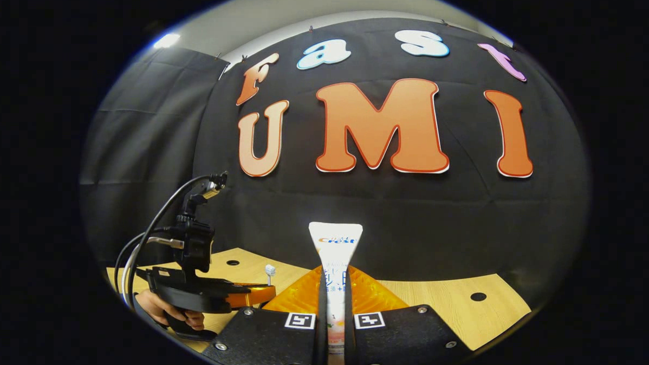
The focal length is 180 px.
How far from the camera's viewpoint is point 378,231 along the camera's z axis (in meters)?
0.403

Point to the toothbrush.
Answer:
(270, 272)

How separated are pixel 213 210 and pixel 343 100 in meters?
0.791

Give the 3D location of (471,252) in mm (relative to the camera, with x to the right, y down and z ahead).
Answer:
(371, 195, 287)

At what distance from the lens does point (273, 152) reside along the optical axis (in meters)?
0.553

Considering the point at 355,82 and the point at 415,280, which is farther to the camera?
the point at 355,82

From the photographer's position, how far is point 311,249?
0.497m

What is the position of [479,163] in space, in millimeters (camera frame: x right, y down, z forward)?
(357, -59, 281)

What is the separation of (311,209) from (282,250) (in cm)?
22.0

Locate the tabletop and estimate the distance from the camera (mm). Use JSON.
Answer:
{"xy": [444, 300], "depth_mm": 241}

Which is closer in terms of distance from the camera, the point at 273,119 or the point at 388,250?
the point at 388,250

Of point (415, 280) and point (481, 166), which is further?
point (415, 280)

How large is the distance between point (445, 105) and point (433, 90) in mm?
58

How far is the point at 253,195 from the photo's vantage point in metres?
0.610

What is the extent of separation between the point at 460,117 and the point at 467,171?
15.2cm

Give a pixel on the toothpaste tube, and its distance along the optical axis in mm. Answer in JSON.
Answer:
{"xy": [335, 251], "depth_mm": 141}

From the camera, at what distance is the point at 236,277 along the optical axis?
405 millimetres

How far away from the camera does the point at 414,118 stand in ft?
1.143

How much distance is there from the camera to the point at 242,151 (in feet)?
2.106

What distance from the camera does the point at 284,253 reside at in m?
0.548
